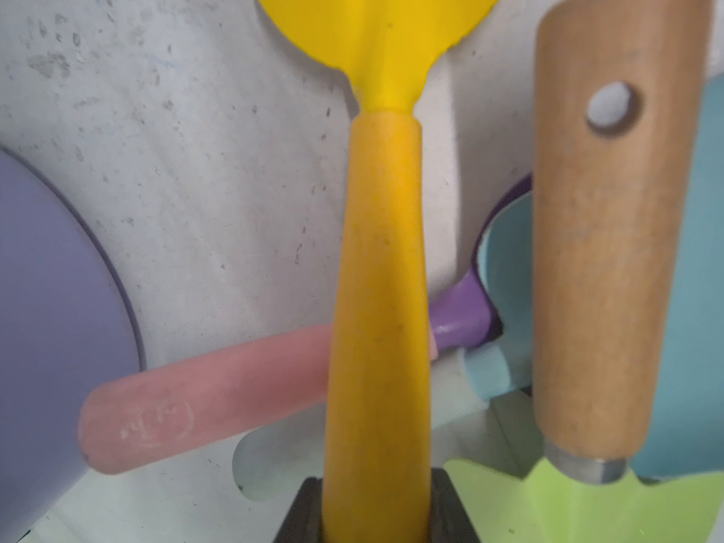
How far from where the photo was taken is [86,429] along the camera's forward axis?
89 mm

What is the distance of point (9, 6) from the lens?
0.12 meters

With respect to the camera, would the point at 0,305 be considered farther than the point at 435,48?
Yes

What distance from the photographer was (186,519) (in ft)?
0.64

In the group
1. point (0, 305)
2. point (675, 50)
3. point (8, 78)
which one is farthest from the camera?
point (8, 78)

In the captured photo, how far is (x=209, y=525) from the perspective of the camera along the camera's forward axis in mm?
189

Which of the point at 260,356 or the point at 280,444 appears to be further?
the point at 280,444

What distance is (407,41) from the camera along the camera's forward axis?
0.09 metres

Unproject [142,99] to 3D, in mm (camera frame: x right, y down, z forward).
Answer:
(-72, -53, 120)

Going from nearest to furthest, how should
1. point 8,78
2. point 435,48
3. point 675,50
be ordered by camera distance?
point 675,50 → point 435,48 → point 8,78

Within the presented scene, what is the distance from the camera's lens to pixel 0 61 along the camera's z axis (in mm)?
132

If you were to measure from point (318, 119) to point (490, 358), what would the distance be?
78 mm

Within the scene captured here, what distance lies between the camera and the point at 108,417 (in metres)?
0.09

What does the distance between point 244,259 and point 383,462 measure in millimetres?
87

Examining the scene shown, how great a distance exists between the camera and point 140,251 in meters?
0.14

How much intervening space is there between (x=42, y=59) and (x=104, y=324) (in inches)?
3.51

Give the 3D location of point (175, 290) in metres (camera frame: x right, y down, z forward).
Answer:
(-0.074, 0.008, 0.142)

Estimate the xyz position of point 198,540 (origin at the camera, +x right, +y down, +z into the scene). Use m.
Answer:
(-0.092, 0.143, 0.197)

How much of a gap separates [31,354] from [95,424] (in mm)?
48

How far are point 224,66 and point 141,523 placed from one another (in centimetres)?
24.2

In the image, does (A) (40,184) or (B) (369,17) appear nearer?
(B) (369,17)

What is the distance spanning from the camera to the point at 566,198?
2.49 inches

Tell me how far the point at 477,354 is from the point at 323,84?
0.08 metres
